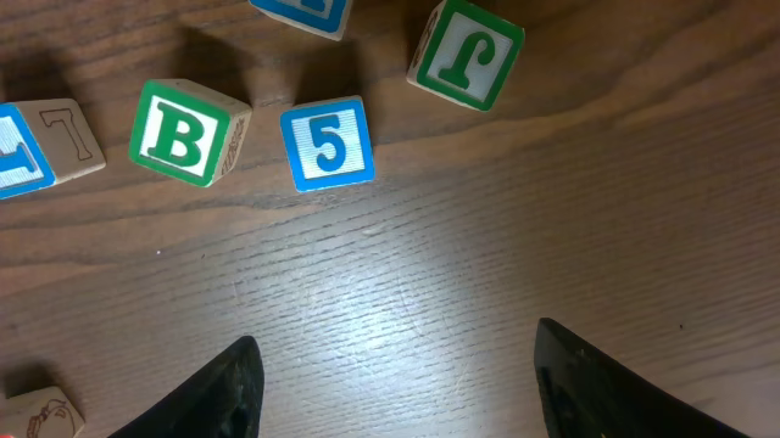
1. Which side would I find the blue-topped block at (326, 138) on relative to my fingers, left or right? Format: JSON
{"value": "left"}
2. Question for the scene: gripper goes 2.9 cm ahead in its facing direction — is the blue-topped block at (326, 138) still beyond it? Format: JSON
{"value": true}
